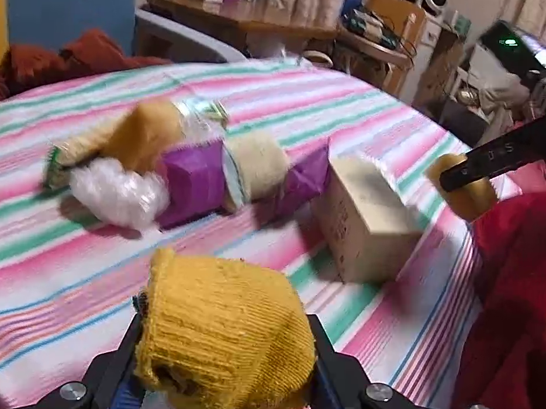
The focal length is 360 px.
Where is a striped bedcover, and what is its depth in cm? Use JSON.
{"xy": [33, 286], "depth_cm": 20.3}
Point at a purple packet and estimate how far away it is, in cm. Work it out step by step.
Position in the image: (192, 170)
Endpoints: (187, 146), (193, 218)
Span in pixels = sqrt((193 - 187)^2 + (218 - 146)^2) = 72 px
Actual span: about 5.4 cm
Depth = focal length * actual span / span in pixels = 360 * 5.4 / 72 = 27.0 cm
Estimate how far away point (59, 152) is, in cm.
23.9
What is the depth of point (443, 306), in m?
0.250
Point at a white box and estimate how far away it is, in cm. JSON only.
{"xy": [370, 231], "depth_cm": 22.5}
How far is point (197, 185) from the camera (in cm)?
25.5
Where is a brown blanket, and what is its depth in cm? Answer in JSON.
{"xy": [26, 67], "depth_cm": 56.1}
